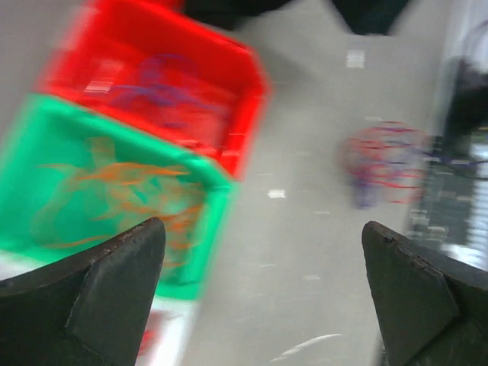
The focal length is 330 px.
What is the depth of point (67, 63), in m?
0.261
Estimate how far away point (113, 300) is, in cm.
9.9
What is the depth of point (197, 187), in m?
0.342
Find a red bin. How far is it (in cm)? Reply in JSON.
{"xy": [147, 68], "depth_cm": 35.6}
